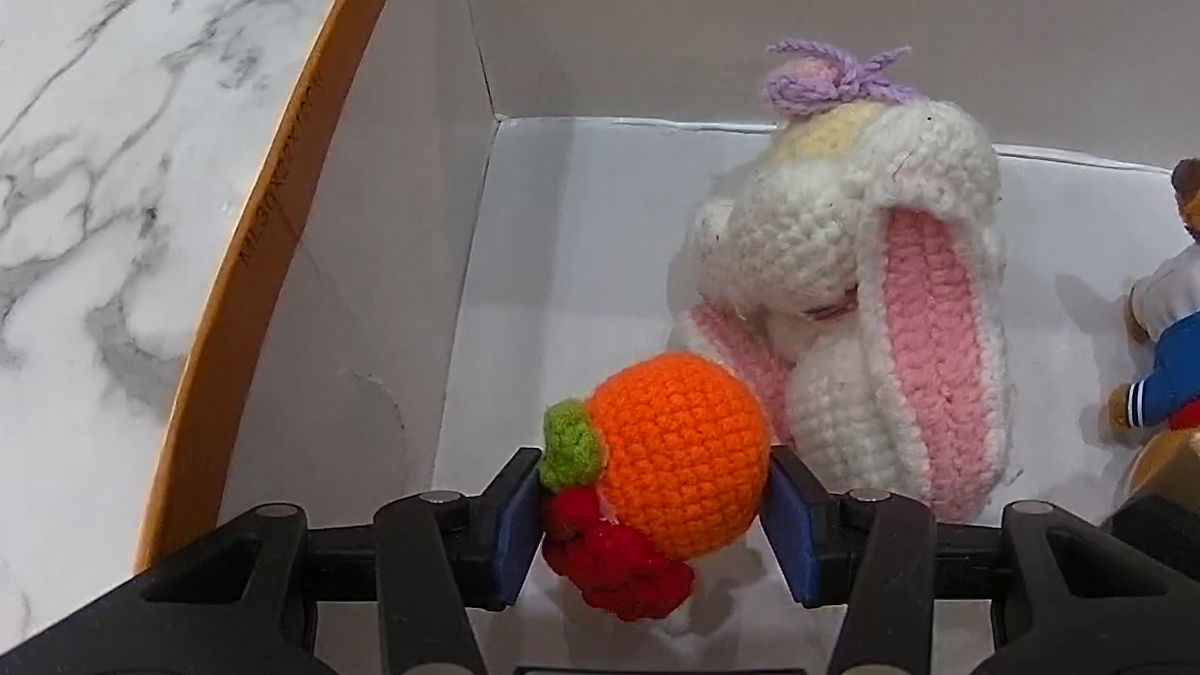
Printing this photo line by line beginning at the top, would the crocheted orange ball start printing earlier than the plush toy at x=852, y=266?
no
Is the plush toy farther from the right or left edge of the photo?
left
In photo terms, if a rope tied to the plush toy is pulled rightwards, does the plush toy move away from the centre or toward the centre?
away from the centre
